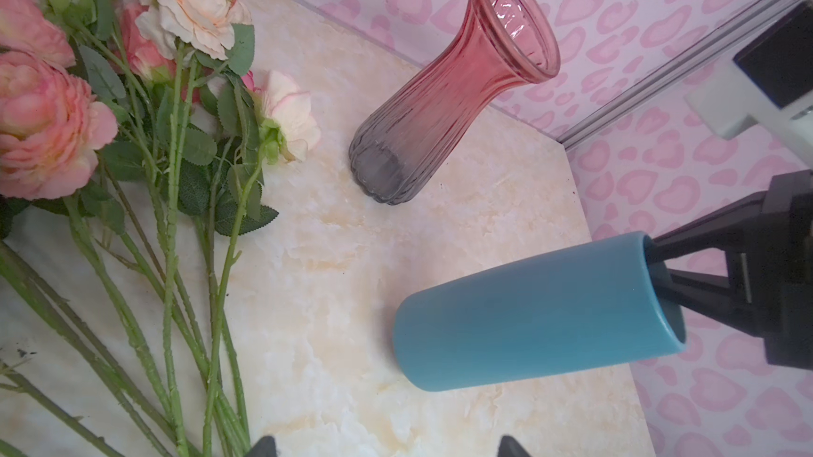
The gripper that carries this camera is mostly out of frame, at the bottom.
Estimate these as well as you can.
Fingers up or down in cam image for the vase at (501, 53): Up.
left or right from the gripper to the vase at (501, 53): Right.
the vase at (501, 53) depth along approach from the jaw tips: 21 cm.
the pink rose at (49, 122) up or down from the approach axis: Up.
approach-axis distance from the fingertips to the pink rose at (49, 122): 13 cm.
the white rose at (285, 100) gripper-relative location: 9 cm to the left, then 9 cm up, then 28 cm forward.
